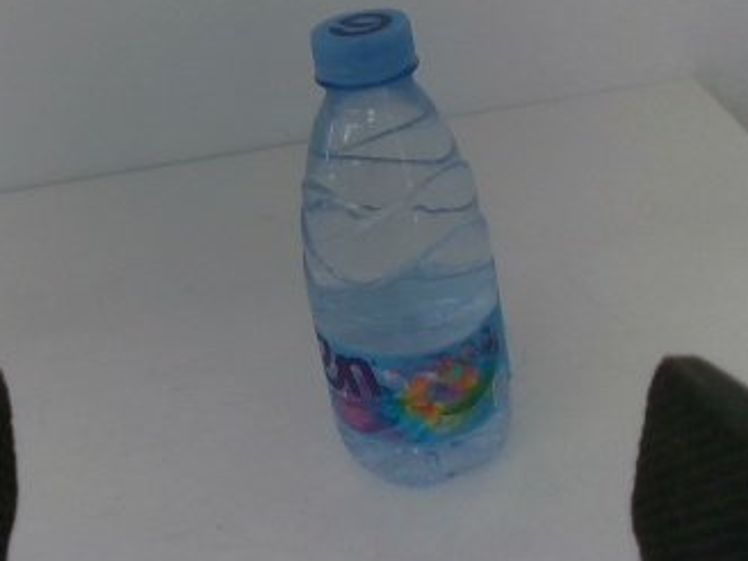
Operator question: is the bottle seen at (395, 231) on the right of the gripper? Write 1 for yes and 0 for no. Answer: 1
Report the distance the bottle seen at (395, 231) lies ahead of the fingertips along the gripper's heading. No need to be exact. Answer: Along where the gripper points, the separation between its tips and the bottle seen at (395, 231) is 20 centimetres.
